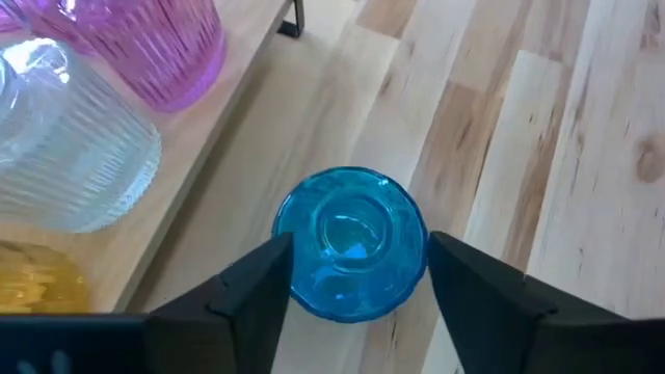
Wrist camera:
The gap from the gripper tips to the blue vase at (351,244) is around 0.6 cm.
